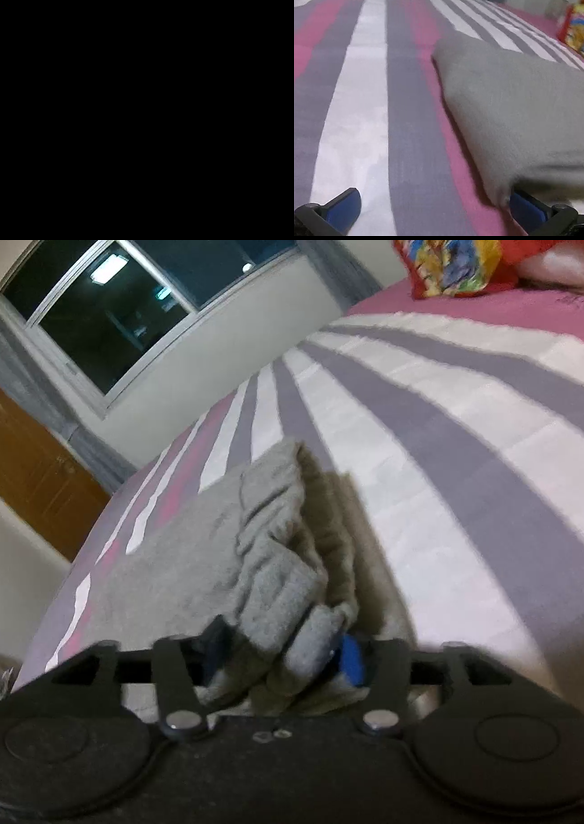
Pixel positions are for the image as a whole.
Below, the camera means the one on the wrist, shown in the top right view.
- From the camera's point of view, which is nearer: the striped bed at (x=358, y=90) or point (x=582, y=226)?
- Point (x=582, y=226)
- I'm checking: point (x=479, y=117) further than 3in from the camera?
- Yes
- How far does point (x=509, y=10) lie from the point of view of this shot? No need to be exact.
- ~114cm
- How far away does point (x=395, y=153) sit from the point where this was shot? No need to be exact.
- ~17cm
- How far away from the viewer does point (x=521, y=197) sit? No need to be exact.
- ~12cm
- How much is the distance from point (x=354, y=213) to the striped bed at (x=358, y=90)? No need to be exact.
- ~13cm
